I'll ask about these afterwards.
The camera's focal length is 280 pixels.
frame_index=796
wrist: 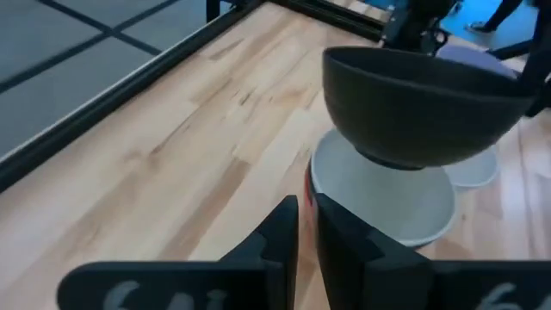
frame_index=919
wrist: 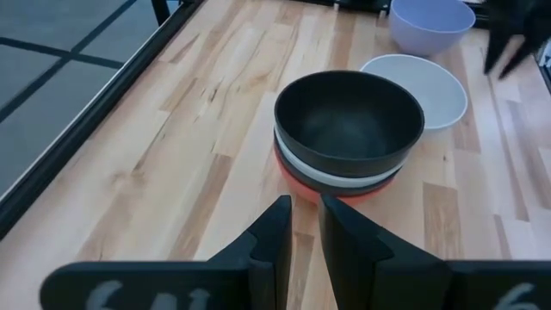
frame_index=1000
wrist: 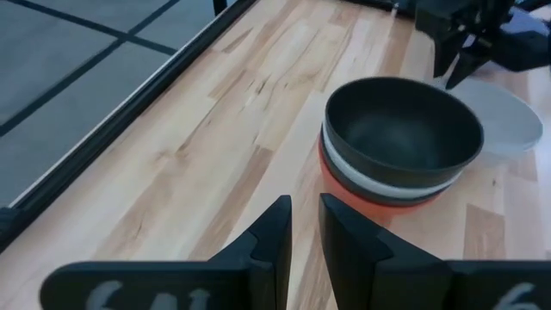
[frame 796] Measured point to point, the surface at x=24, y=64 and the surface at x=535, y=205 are 2321 mm apart.
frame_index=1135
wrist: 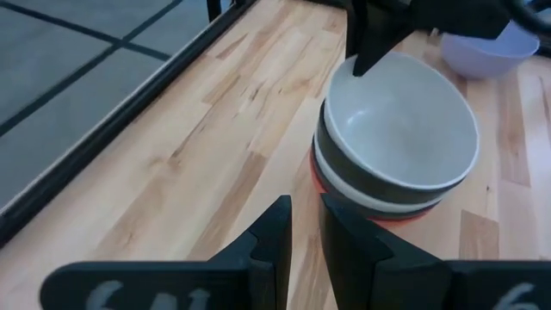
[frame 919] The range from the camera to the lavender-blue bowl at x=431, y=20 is 572 mm.
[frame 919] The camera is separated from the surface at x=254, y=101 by 470 mm.
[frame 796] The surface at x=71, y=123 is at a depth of 372 mm.
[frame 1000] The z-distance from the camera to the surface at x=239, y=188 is 372 mm.
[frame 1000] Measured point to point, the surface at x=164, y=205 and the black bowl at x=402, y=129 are 311 mm apart.
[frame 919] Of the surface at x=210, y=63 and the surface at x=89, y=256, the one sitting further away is the surface at x=210, y=63.
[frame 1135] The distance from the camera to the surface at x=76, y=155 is 378 mm.
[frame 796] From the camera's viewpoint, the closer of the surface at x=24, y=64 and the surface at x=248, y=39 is the surface at x=248, y=39.
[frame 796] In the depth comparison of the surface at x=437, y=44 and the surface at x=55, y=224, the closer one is the surface at x=55, y=224.
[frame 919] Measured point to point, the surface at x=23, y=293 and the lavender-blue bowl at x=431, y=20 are 780 mm apart.
